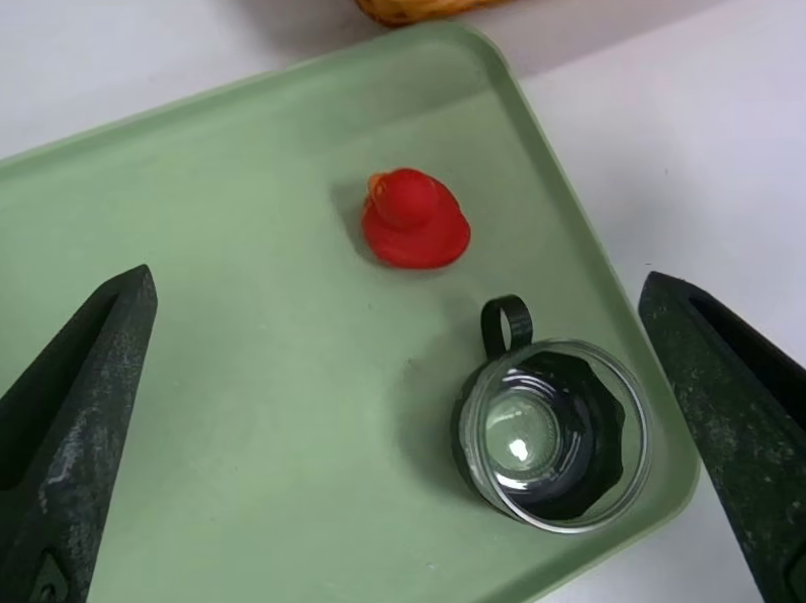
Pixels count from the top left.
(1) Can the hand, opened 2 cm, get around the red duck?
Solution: No
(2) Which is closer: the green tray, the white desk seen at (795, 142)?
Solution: The green tray
